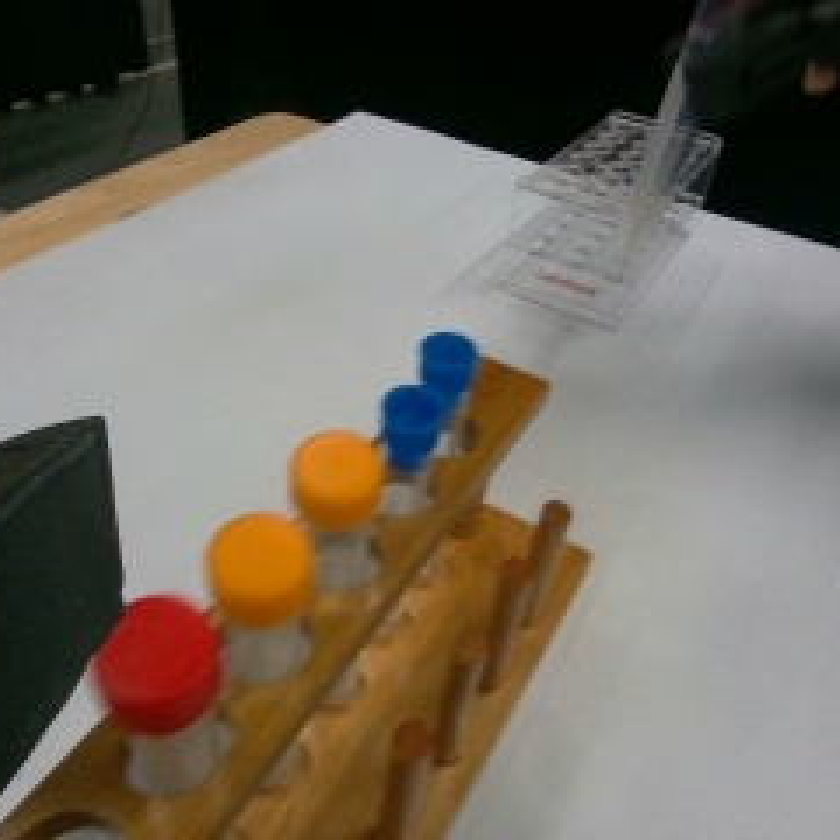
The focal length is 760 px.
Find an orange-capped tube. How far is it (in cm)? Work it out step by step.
Pixel: (337, 474)
Opposite edges: (302, 511), (376, 511)
Size in the image = 376 − 302 = 74 px
Actual size ≈ 1.6 cm
Distance from the camera = focal length × actual size / size in the image = 760 × 1.6 / 74 = 16.4 cm
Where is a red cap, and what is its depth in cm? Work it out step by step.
Pixel: (159, 659)
Opposite edges: (129, 604), (189, 723)
Size in the image = √((189 − 129)² + (723 − 604)²) = 133 px
Actual size ≈ 2.2 cm
Distance from the camera = focal length × actual size / size in the image = 760 × 2.2 / 133 = 12.6 cm
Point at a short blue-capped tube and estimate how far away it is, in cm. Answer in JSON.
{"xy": [446, 351], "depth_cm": 21.1}
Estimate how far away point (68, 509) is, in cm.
7.7
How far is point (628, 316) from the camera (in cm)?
46.2
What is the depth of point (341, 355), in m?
0.41
